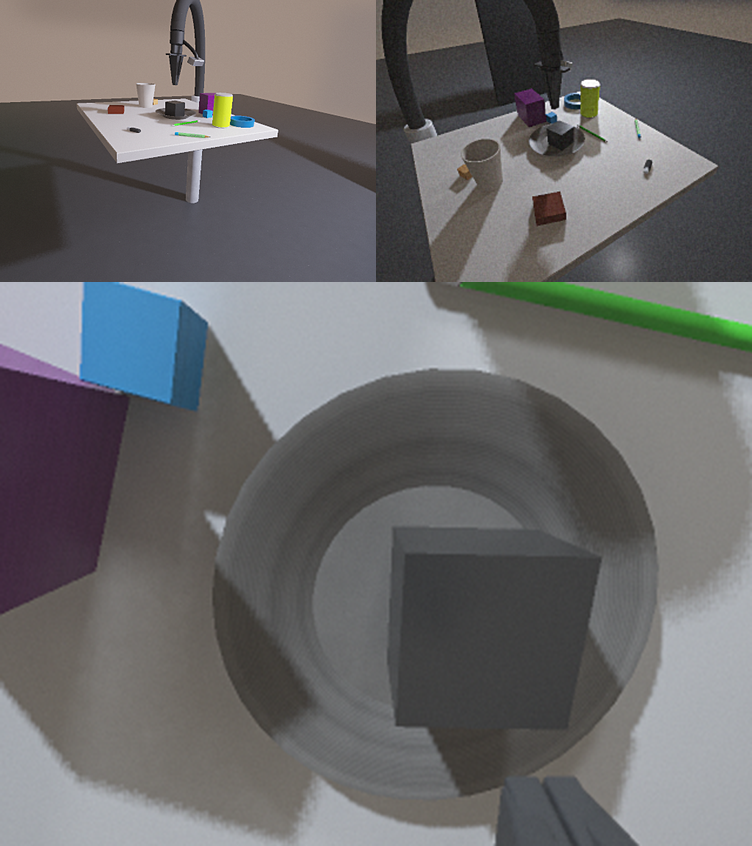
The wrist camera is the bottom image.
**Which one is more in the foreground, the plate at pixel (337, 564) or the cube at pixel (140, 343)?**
cube

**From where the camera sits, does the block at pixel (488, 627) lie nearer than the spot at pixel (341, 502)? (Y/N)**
Y

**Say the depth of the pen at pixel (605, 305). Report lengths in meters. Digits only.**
0.196

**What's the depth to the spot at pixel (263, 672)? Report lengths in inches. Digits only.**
8.2

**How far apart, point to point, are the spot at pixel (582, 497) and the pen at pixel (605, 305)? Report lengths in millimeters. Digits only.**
62

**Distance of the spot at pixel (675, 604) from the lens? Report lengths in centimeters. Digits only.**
22.5

